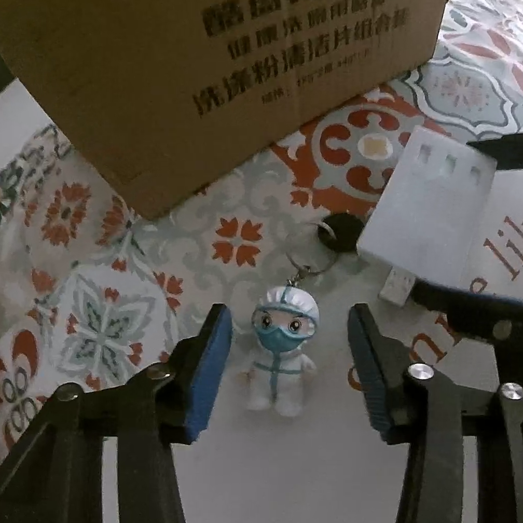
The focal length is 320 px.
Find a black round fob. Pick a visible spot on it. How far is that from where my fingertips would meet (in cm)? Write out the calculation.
Where the fingertips would meet: pixel (289, 314), depth ≈ 13.1 cm
Black round fob: pixel (339, 230), depth ≈ 15.2 cm
Forward = object depth - fingertip depth = 15.2 - 13.1 = 2.1 cm
Right of the fingertips ≈ 2.4 cm
Down from the fingertips ≈ -3.5 cm
Straight-line distance = sqrt(forward^2 + right^2 + down^2) = sqrt(2.1^2 + 2.4^2 + (-3.5)^2) = 4.7 cm
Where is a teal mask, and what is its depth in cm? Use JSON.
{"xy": [281, 348], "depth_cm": 11.0}
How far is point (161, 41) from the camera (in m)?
0.094
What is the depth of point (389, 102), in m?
0.188
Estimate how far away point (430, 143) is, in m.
0.142
